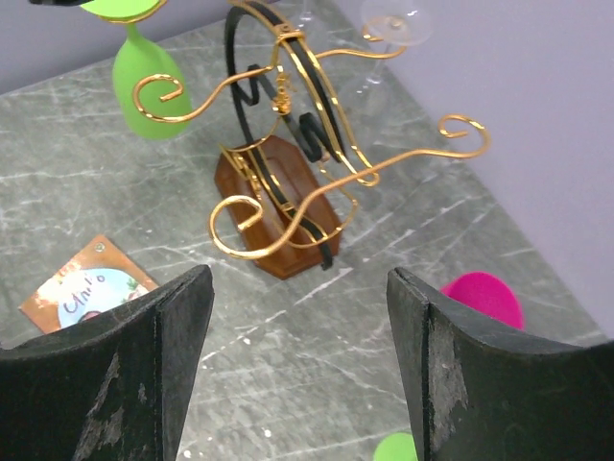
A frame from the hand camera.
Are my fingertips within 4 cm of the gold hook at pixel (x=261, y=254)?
no

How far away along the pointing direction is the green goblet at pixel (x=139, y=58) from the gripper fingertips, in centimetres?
28.9 cm

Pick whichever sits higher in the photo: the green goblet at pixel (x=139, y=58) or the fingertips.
the green goblet at pixel (x=139, y=58)

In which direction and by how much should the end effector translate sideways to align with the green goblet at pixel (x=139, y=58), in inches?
6.9 in left

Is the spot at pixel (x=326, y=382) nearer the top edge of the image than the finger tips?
no

